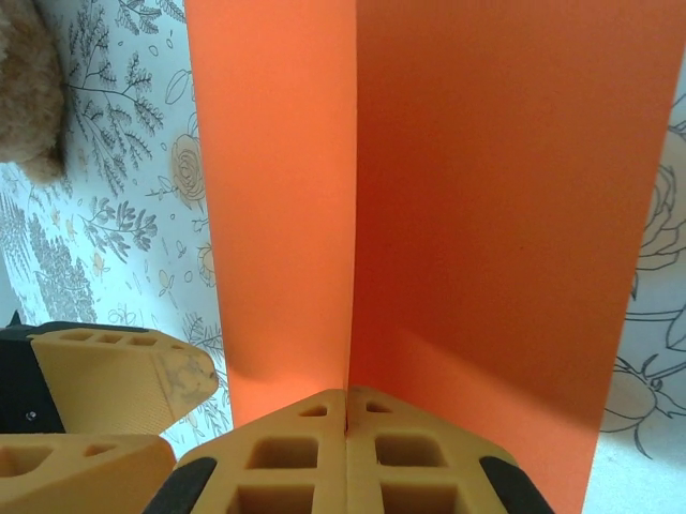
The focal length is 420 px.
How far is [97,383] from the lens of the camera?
0.493ft

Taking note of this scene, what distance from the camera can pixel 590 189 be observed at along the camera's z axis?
7.5 cm

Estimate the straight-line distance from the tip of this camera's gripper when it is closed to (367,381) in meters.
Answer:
0.022

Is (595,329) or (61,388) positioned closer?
(595,329)

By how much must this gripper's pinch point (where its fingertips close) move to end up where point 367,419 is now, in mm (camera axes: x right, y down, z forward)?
(4, -5, -17)

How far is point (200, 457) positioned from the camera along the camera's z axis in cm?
6.4

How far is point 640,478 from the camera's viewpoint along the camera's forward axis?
0.082 meters

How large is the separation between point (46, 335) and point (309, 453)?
13.1 cm

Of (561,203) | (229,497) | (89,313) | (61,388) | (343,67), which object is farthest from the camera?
(89,313)

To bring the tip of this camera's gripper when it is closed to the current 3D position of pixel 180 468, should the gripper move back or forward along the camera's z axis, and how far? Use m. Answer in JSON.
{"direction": "back", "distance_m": 0.032}

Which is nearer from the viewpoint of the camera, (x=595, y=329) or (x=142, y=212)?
(x=595, y=329)

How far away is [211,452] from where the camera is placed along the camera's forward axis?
2.59 inches

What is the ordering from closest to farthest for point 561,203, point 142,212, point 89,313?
point 561,203
point 142,212
point 89,313

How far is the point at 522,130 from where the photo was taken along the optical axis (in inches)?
3.09

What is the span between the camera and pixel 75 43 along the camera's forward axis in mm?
213

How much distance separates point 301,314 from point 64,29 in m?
0.211

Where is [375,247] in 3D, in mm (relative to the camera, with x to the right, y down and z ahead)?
(8, -2, 104)

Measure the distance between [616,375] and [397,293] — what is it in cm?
4.8

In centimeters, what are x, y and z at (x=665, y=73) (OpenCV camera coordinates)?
(5.0, -2.9, 6.6)

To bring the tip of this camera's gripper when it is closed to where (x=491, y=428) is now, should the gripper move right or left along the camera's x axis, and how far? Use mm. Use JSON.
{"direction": "right", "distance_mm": 34}

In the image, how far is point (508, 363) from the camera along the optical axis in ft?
0.299

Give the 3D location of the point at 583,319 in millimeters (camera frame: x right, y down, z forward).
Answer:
(46, 12, 81)

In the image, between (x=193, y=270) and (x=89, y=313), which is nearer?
(x=193, y=270)

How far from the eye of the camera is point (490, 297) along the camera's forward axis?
9.0 cm

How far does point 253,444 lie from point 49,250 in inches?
13.89

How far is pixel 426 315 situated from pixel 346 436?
0.039m

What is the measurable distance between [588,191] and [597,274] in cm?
1.6
